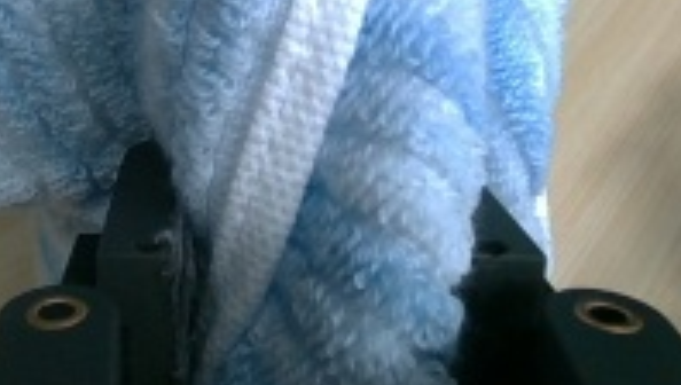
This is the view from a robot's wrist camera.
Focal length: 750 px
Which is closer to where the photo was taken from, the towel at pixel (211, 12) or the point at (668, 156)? the towel at pixel (211, 12)
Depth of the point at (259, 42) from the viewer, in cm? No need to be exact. 7 cm
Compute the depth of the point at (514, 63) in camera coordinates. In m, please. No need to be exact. 0.10 m
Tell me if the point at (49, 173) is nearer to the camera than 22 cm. yes
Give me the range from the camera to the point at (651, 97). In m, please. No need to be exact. 0.36 m
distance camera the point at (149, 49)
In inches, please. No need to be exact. 3 in
